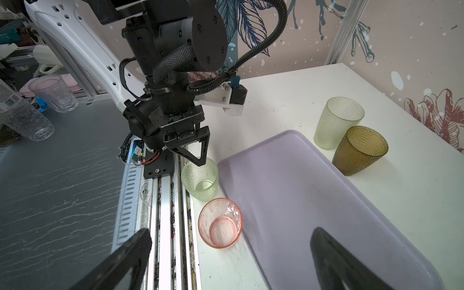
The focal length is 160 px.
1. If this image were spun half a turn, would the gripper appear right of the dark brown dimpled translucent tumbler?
yes
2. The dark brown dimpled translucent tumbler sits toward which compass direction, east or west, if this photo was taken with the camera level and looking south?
west
